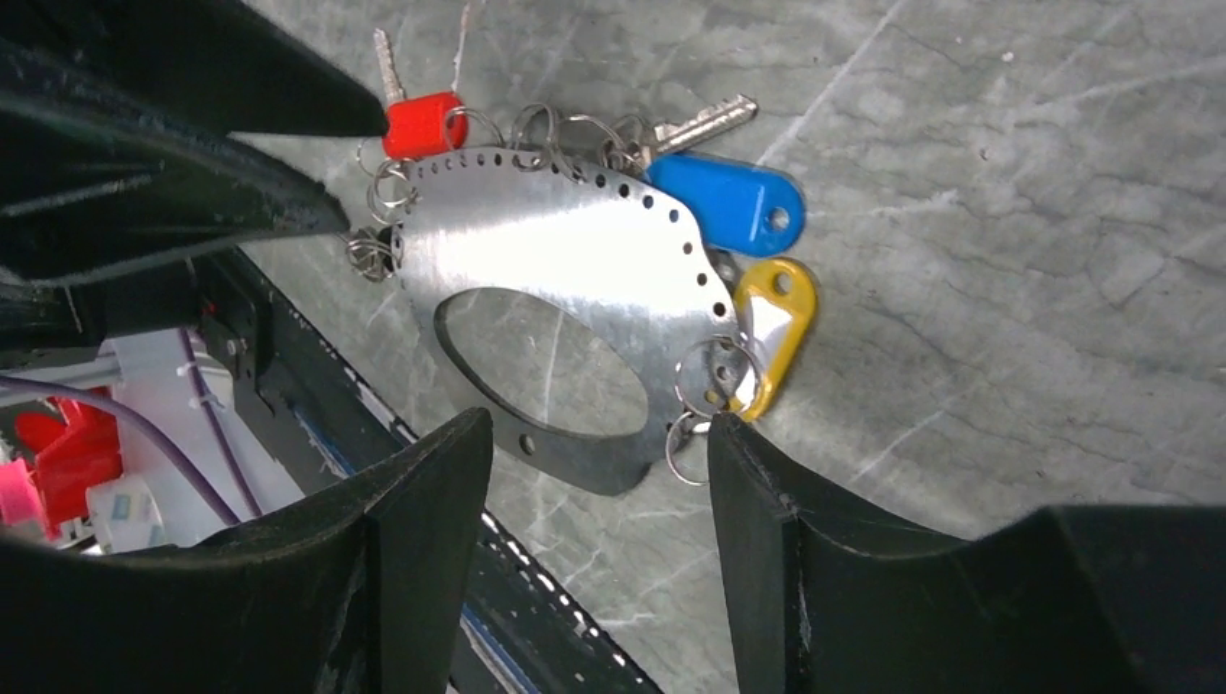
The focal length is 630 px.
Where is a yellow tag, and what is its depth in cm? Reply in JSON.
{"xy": [777, 289], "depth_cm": 16.7}
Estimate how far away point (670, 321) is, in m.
0.186
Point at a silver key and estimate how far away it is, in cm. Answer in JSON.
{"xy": [733, 112], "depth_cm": 16.3}
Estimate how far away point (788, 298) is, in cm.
16.4
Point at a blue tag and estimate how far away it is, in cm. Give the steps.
Pixel: (742, 201)
Edge pixels: (714, 246), (733, 162)
Size in pixels = sqrt((733 - 714)^2 + (246 - 162)^2) = 86 px
True size ≈ 2.2 cm
Distance = focal length * true size / size in pixels = 630 * 2.2 / 86 = 16.1 cm
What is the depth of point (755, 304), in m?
0.170
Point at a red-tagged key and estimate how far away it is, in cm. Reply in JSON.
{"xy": [419, 136], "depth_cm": 24.1}
